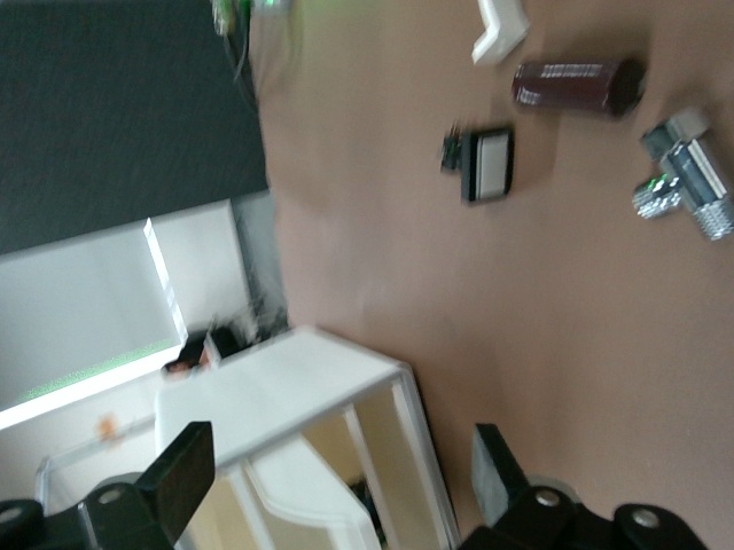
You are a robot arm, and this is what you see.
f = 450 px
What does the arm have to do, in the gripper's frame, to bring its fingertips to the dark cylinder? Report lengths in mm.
right by 114 mm, up by 156 mm, forward by 76 mm
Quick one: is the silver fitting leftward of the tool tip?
nope
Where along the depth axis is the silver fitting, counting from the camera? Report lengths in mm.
202 mm
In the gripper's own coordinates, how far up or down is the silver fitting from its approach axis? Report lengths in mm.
up by 102 mm
